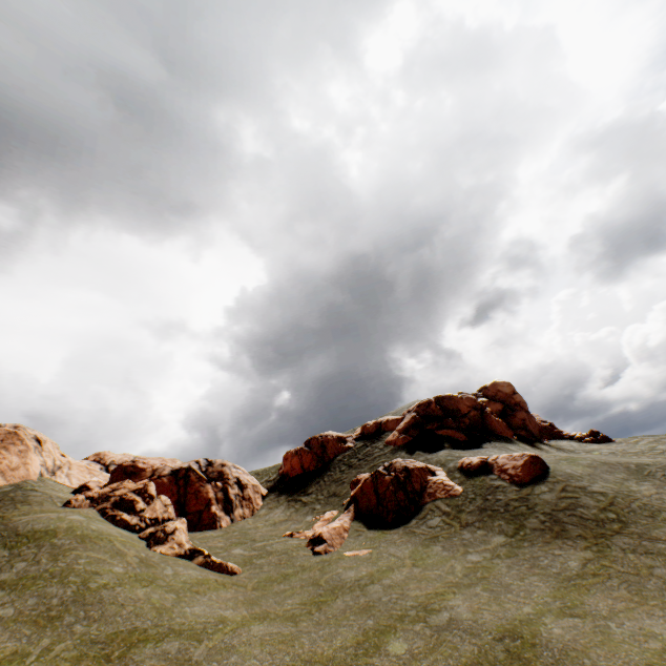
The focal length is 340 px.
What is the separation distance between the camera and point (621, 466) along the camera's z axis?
20.0 metres

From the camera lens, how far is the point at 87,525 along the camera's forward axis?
15.4 m

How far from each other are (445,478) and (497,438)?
10.7 metres

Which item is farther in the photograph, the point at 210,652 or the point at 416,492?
the point at 416,492

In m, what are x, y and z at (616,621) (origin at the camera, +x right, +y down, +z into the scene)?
(8.05, 8.27, 9.49)

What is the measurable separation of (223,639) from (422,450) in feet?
66.4

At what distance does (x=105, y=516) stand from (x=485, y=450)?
25.3m

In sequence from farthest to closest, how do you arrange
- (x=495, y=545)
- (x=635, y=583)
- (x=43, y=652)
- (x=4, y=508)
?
(x=4, y=508) → (x=495, y=545) → (x=635, y=583) → (x=43, y=652)

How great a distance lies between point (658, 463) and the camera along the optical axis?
20104 millimetres

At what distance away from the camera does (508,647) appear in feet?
28.9

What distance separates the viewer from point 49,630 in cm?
953

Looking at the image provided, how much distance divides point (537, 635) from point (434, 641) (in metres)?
2.76

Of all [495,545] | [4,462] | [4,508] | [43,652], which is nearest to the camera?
[43,652]

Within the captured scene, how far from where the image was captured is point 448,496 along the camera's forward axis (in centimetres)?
2017

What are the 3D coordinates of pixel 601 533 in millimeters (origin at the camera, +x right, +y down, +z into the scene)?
(11328, 8547, 14111)

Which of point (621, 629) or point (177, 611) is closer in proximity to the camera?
point (621, 629)

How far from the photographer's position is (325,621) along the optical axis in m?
11.2

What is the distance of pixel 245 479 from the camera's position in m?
29.7

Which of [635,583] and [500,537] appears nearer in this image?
[635,583]

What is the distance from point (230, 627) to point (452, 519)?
40.4ft

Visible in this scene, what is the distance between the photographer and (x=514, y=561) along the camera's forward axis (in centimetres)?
1375

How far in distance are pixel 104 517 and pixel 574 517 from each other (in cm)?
2387

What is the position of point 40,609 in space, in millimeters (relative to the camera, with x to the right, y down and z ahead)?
(-8903, 8504, 10175)
